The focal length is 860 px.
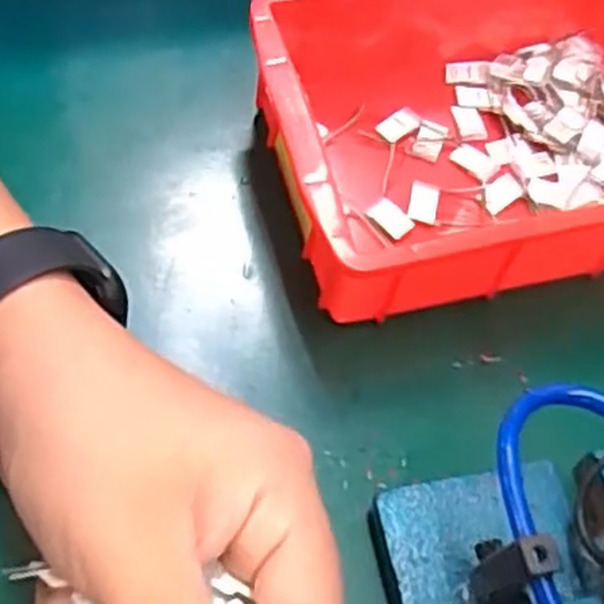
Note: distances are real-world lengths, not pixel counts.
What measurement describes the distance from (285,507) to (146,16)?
26.1 centimetres

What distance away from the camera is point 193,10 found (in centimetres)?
40.1

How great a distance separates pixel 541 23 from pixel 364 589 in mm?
257

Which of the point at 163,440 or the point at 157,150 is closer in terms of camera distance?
the point at 163,440

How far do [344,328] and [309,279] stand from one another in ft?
0.082

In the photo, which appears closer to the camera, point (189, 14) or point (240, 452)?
point (240, 452)

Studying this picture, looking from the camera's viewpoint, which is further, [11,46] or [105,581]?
[11,46]

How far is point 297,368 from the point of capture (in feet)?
1.086

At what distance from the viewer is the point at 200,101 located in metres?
0.376

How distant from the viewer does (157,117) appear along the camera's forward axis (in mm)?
371

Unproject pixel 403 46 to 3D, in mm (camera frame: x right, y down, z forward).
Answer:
(47, -120, 390)

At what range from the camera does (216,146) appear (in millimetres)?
370

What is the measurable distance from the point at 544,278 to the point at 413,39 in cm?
12.8

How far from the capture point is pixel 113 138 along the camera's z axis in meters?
0.365

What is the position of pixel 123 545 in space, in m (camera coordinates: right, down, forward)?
(-0.044, 0.058, 0.216)

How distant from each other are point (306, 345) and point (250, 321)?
0.079ft

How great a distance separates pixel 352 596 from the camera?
0.991 ft

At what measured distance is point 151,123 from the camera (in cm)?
37.0

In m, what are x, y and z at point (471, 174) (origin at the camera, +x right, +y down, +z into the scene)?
(0.073, -0.056, 0.372)

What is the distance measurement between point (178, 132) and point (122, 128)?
0.025m

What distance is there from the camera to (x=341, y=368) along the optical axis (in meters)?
0.334
